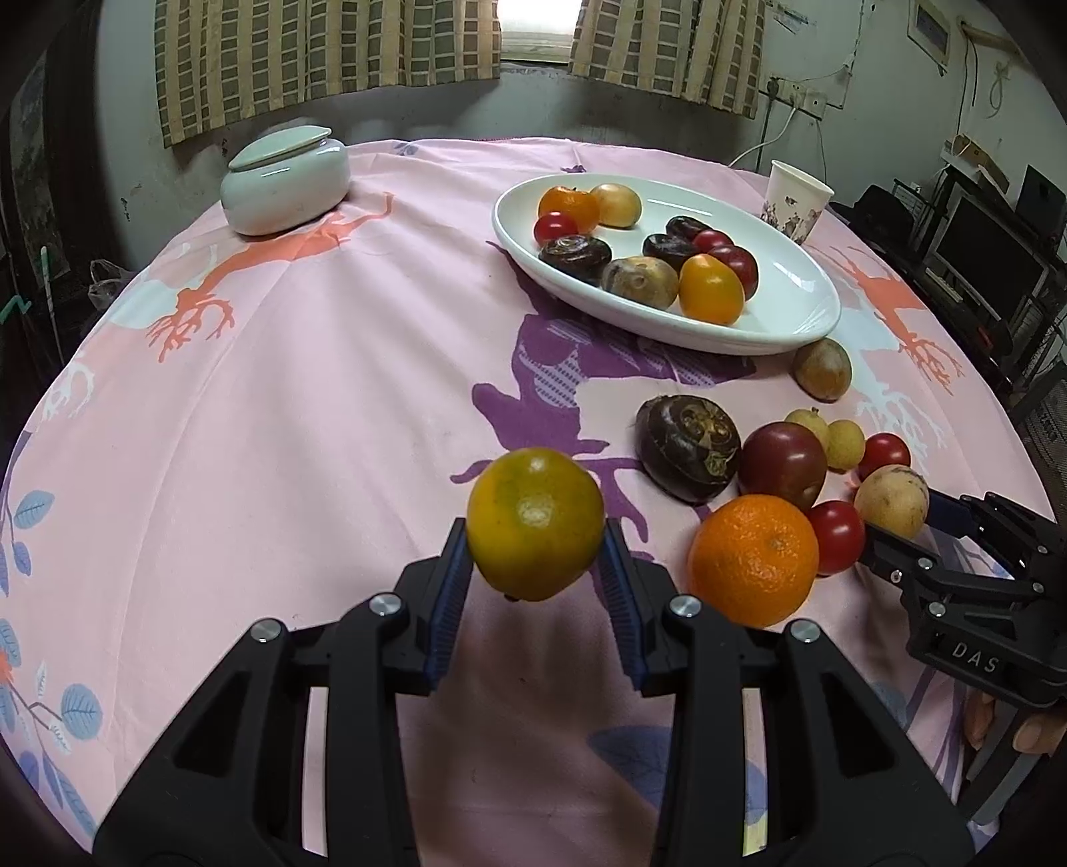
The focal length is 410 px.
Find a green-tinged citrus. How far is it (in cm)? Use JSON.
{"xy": [536, 523], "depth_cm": 9.7}
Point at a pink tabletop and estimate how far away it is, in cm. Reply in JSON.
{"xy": [300, 413], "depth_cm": 16.7}
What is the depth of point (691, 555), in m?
0.12
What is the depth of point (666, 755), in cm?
9.3
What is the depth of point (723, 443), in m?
0.14
